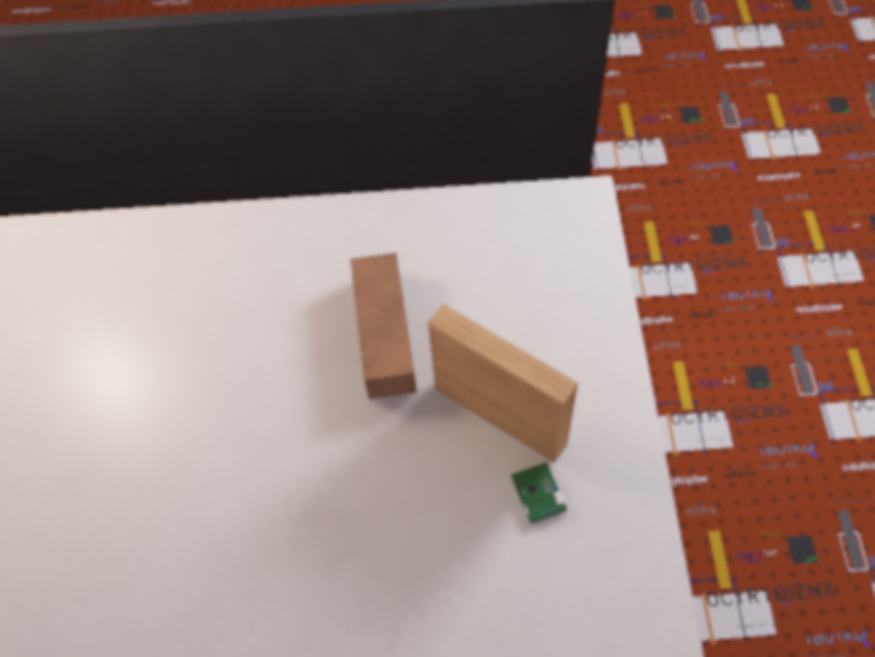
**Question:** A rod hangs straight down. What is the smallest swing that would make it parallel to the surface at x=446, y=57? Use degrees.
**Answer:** 0

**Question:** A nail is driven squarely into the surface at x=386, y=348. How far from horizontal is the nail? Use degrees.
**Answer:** 90

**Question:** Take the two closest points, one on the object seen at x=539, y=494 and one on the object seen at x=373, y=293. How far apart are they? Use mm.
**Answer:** 155

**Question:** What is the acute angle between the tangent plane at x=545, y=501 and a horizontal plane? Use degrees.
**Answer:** 1

